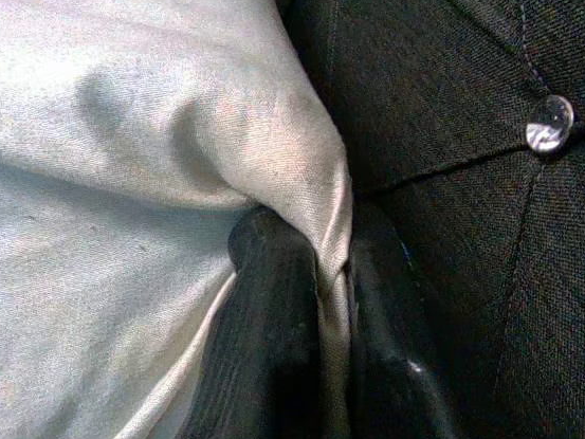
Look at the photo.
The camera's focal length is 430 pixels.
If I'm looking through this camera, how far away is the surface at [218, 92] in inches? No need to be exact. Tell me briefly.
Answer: Roughly 3 inches.
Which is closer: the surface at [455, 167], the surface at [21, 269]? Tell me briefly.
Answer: Pretty sure it's the surface at [21, 269].
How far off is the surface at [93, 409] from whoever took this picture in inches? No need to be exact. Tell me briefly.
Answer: Roughly 4 inches from the viewpoint.
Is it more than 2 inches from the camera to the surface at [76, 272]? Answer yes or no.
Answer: Yes.
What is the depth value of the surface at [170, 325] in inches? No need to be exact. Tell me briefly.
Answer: It's 4 inches away.
